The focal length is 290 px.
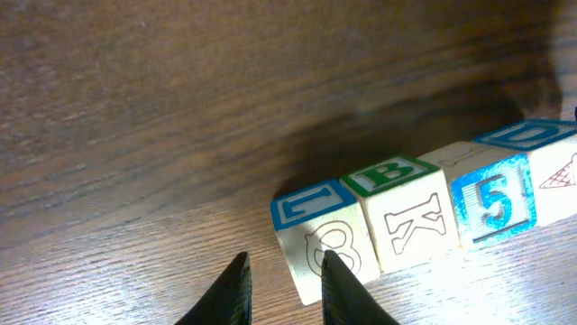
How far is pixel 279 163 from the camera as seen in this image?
0.12 metres

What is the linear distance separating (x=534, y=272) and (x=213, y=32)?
0.631 feet

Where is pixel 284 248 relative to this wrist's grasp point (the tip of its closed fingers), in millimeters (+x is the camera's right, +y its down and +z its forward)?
(-1, -5, 3)

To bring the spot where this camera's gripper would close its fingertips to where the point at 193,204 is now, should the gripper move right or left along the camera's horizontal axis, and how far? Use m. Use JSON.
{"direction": "left", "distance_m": 0.039}

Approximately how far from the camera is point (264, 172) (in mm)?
123

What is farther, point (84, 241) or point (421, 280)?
point (421, 280)

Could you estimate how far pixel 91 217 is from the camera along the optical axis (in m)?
0.12

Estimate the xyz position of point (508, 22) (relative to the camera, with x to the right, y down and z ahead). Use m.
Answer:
(0.093, -0.060, 0.122)

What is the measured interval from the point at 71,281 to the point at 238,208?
0.08 meters

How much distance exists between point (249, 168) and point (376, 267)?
6.2cm

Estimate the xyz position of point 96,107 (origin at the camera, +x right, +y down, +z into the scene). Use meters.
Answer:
(-0.074, -0.021, 0.110)

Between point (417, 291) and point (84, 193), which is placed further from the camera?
point (417, 291)

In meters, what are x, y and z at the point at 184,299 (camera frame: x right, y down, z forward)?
(-0.047, 0.061, 0.130)

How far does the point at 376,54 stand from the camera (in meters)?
0.12

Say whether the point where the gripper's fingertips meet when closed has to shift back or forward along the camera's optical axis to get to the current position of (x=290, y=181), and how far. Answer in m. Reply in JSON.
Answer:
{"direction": "forward", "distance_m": 0.030}

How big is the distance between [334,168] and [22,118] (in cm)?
12.2

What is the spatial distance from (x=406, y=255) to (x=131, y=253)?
0.11 m

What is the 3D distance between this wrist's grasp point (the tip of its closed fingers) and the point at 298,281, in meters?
0.01

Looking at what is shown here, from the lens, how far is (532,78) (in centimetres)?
12.8

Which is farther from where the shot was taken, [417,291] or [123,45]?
[417,291]

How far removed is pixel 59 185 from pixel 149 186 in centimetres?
3.4

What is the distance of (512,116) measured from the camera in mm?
131

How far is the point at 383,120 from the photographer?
12.4 cm

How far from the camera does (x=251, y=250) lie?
0.13 metres

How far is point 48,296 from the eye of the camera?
123 mm
